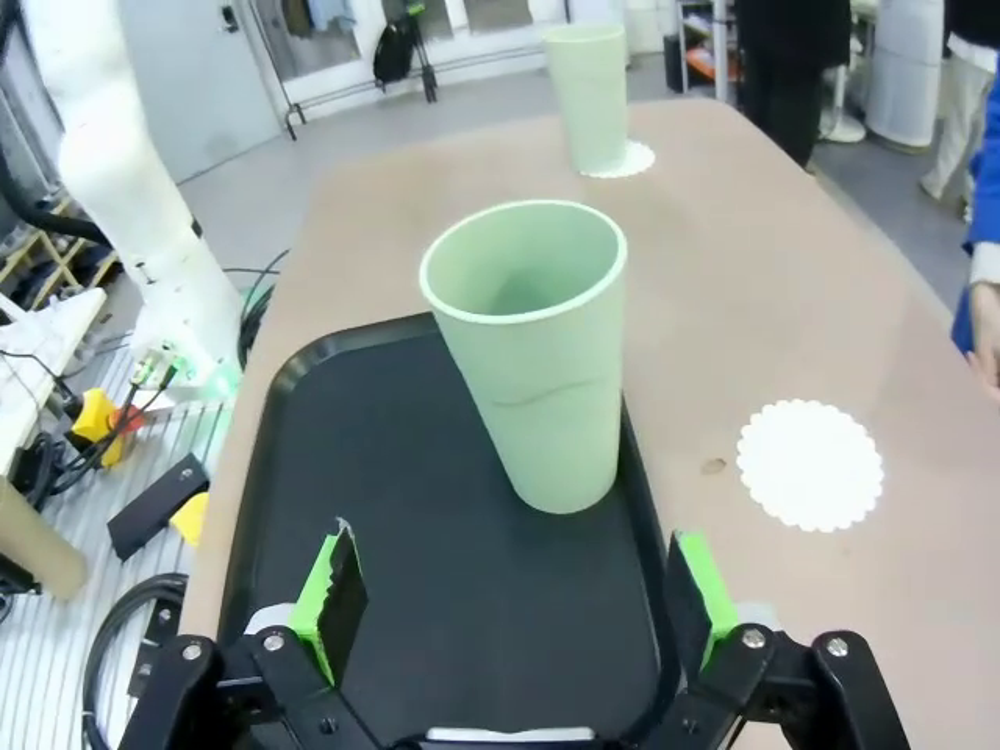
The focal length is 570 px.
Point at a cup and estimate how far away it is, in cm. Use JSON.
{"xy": [541, 352], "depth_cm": 21.0}
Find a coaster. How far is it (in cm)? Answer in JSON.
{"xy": [810, 463], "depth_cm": 31.0}
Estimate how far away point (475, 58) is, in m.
3.37
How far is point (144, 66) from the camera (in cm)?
287.2
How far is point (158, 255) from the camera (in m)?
0.58
